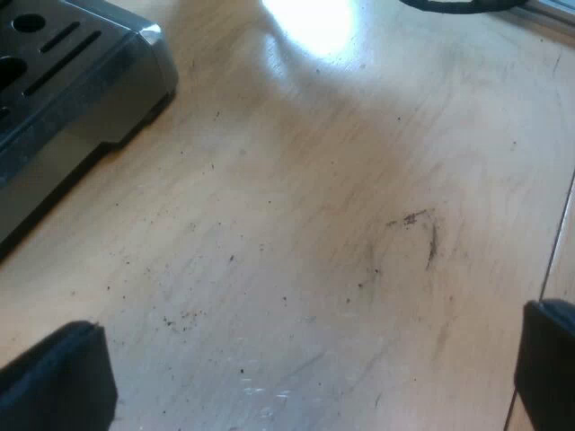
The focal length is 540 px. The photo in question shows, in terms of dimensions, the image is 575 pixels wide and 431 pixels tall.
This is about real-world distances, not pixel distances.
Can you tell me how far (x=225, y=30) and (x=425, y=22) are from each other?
172mm

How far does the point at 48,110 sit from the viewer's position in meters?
0.293

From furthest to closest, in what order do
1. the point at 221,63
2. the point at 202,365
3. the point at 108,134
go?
the point at 221,63 > the point at 108,134 > the point at 202,365

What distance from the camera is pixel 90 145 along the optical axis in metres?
0.319

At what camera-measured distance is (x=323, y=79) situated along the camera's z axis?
0.415 metres

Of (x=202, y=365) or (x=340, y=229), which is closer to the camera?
(x=202, y=365)

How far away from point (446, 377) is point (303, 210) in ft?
0.423

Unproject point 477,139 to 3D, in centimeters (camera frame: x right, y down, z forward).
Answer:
(13.3, -6.5, 39.9)

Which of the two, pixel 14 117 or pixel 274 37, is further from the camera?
pixel 274 37

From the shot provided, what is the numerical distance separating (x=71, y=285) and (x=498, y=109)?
0.326 metres

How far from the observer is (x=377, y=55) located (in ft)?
1.440

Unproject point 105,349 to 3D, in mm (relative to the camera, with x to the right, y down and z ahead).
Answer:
(-41, 26, 118)

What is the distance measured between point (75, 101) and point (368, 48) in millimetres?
240

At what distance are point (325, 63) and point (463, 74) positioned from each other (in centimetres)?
11.2

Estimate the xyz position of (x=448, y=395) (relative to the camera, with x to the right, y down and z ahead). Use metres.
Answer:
(0.081, 0.087, 0.288)

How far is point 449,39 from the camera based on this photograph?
1.517 ft

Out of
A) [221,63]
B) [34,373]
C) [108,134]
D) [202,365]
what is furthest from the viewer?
[221,63]

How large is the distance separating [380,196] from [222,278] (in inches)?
4.72

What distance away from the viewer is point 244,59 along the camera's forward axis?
1.362 ft

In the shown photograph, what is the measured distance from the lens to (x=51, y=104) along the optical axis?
0.966ft

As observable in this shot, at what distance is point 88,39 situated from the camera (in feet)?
1.062

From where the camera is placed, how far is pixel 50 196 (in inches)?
12.81

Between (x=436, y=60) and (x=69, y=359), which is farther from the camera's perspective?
(x=436, y=60)
